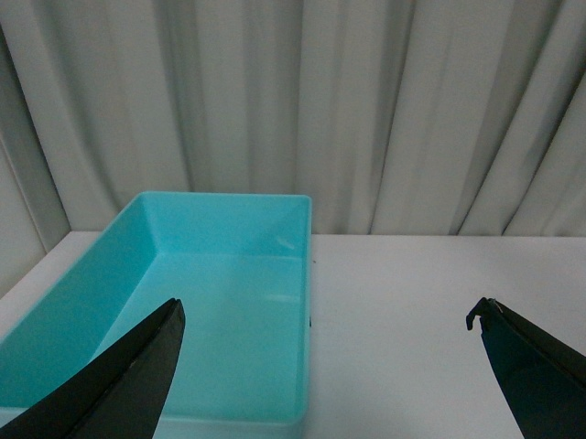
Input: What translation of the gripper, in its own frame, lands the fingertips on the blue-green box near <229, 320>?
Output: 84 millimeters to the left, then 249 millimeters down, then 244 millimeters forward
